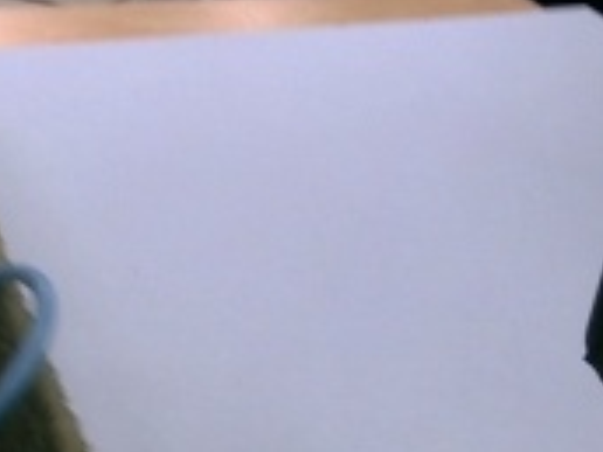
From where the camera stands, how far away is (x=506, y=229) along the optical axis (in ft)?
1.482

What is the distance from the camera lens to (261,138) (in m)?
0.462

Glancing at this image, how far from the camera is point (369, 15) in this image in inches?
27.25

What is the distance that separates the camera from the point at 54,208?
36.4 centimetres

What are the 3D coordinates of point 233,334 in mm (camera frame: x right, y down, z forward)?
(-31, 48, 332)

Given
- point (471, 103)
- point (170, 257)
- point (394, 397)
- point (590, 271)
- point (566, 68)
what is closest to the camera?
point (394, 397)

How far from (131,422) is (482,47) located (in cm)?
47.3

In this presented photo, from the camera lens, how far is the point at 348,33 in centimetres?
61.0

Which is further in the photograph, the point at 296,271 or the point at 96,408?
the point at 296,271

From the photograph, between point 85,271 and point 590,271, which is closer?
point 85,271

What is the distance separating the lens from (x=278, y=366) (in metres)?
0.325

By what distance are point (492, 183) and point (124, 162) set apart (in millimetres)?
223

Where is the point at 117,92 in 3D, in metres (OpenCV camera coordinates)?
(-0.114, -0.082, 0.462)

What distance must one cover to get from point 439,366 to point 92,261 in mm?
164

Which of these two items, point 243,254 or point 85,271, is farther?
point 243,254

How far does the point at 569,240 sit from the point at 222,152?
0.662 ft

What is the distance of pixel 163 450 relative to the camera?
27.5cm

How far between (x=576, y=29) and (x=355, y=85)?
0.280 meters

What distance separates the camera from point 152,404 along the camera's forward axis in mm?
290

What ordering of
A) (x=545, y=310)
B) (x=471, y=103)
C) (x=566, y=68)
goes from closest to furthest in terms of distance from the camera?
1. (x=545, y=310)
2. (x=471, y=103)
3. (x=566, y=68)

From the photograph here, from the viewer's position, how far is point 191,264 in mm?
359

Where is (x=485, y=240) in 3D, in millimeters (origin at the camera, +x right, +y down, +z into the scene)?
(98, 8, 438)

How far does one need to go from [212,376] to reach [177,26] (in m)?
0.359
